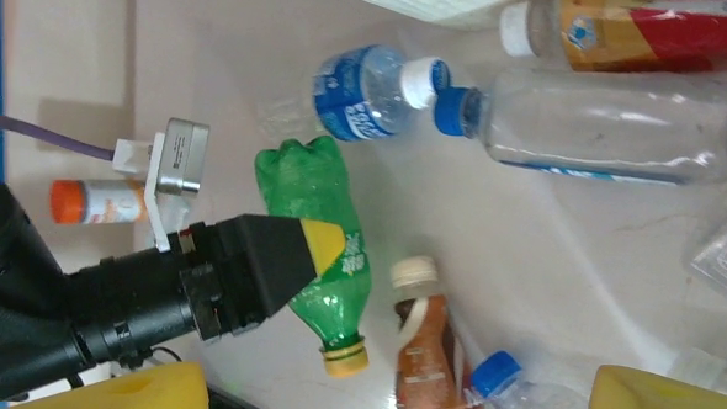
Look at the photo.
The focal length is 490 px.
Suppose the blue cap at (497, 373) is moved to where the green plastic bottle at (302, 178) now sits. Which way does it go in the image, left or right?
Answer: Left
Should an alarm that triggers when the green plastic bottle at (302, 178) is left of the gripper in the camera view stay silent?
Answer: No
